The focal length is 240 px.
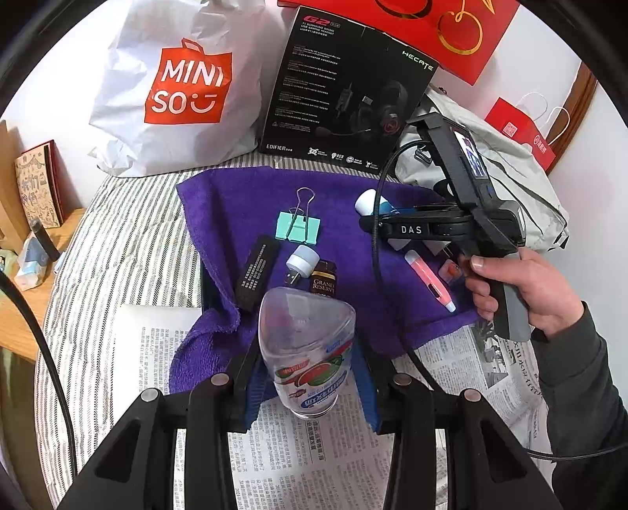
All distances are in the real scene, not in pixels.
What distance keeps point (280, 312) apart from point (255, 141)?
306mm

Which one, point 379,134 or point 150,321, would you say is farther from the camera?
point 379,134

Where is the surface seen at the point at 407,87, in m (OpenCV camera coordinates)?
(0.139, -0.265, 0.248)

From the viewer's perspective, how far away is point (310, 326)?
0.316 ft

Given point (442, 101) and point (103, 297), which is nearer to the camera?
point (103, 297)

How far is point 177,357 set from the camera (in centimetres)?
12.2

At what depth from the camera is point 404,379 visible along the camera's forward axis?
0.247ft

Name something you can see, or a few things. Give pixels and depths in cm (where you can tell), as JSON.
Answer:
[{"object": "white Miniso bag", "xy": [176, 82]}, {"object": "wooden shelf", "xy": [11, 324]}, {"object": "clear plastic bottle", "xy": [308, 344]}, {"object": "black headset box", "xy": [344, 86], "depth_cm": 24.9}]

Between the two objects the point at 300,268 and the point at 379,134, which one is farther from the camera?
the point at 379,134

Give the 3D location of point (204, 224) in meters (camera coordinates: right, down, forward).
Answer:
(-0.088, -0.040, 0.183)

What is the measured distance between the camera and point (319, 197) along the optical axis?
28.1cm

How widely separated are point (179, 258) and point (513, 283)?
295mm

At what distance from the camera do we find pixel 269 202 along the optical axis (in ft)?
0.835

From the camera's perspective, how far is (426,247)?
11.80 inches

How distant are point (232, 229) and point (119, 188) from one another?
0.182 meters

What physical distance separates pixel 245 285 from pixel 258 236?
6.3 centimetres

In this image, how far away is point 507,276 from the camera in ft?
0.483

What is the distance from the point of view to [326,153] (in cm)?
34.4
